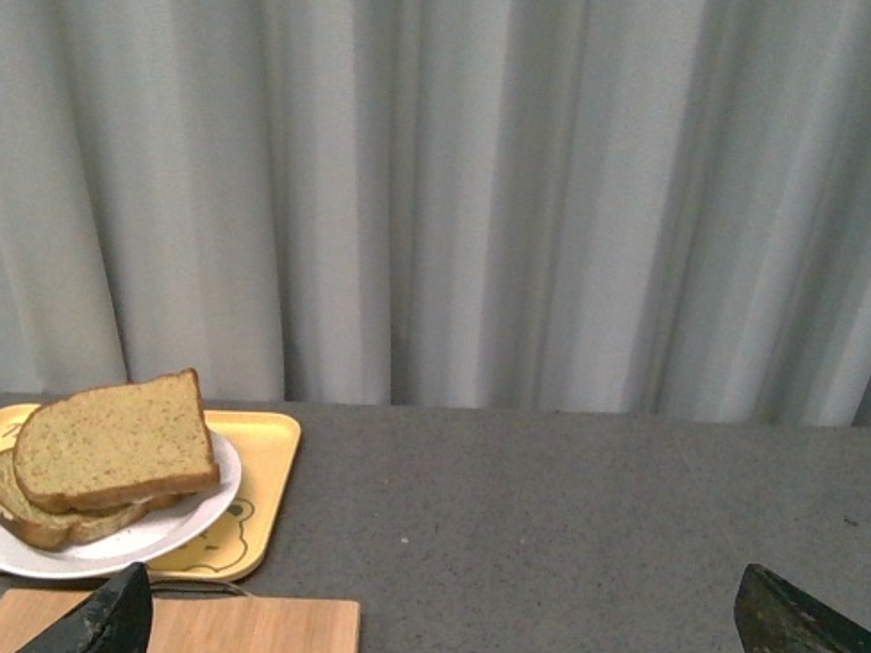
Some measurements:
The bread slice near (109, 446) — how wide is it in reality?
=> Just about 5.5 in.
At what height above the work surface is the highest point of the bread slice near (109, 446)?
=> Its top is 4.0 in up.
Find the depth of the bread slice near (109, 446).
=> Close to 20.2 in.
